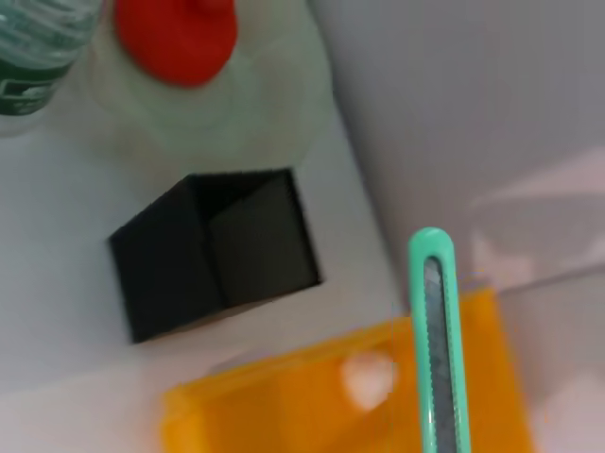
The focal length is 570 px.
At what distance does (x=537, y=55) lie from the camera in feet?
1.374

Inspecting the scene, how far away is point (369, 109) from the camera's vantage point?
0.539 metres

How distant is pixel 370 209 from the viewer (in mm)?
535

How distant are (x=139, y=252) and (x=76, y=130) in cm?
10.3

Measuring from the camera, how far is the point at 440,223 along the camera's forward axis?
19.93 inches

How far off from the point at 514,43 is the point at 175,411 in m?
0.347

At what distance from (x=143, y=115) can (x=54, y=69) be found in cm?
11.4

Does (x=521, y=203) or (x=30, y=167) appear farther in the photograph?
(x=521, y=203)

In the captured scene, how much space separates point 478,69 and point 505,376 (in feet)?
0.768

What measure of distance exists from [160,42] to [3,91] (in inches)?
4.69

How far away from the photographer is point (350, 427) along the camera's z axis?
0.442 metres

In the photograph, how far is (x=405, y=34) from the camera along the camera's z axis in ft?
1.625

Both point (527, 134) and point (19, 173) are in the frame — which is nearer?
point (19, 173)

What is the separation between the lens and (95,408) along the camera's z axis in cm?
33.6

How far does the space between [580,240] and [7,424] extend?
1.274ft

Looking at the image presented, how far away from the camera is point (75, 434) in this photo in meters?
0.325

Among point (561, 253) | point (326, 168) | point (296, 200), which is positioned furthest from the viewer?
point (326, 168)

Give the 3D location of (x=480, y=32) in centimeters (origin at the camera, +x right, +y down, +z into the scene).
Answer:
(13.3, -15.1, 44.6)

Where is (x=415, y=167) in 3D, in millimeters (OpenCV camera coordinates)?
(96, -54, 514)

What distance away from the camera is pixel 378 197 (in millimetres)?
549

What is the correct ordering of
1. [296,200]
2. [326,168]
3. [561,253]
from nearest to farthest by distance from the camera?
[296,200] < [561,253] < [326,168]

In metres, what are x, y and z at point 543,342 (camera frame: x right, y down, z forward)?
(0.185, 0.091, 0.456)

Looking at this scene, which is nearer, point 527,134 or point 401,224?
point 527,134
